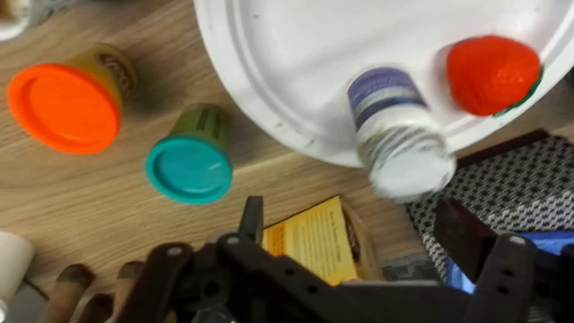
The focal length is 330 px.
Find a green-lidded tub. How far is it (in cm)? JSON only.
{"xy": [190, 165], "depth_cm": 19.5}
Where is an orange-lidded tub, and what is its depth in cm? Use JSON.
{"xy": [67, 108], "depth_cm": 17.2}
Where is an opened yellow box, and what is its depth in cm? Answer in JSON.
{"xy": [313, 242], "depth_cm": 26.3}
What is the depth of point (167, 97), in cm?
22.4
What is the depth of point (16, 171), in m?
0.265
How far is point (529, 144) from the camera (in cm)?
23.3
